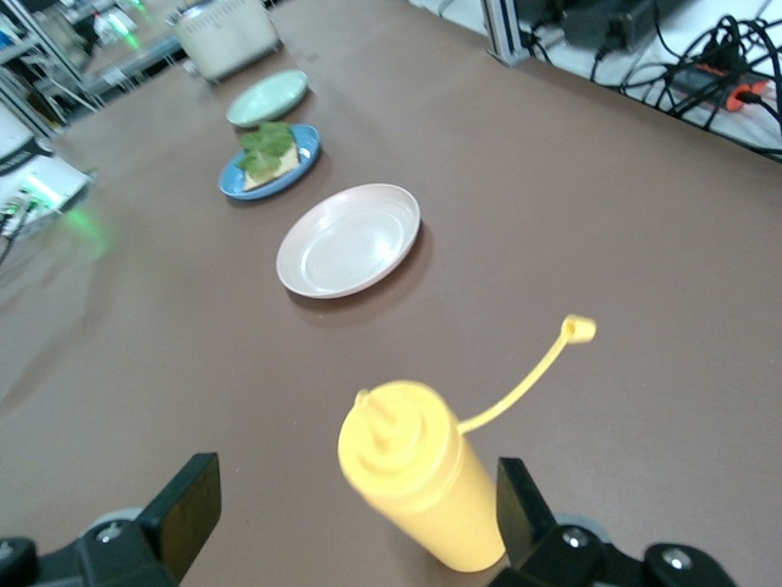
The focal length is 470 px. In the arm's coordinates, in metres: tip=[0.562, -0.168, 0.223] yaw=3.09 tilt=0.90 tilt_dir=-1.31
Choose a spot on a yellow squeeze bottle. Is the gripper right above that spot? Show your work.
Yellow squeeze bottle: at (408, 457)
Going straight down, the gripper lands at: (498, 585)
Offset right in the image: about -0.001 m
Offset up in the image: about 0.024 m
Image right, in the arm's axes = (cos(yaw), sin(yaw)) = (cos(3.09), sin(3.09)) = (-0.999, 0.052)
Image up, in the arm's axes = (-sin(yaw), cos(yaw)) = (-0.052, -0.999)
Move = offset right * image right + offset up * image up = -0.001 * (-0.999, 0.052) + 0.024 * (-0.052, -0.999) = (0.000, -0.024) m
Goal = tip + move = (0.562, -0.168) + (0.000, -0.024) = (0.562, -0.192) m
Length of the move = sqrt(0.000^2 + (-0.024)^2) = 0.024 m
Lined up (within 0.02 m)? 0.024 >= 0.02, so no
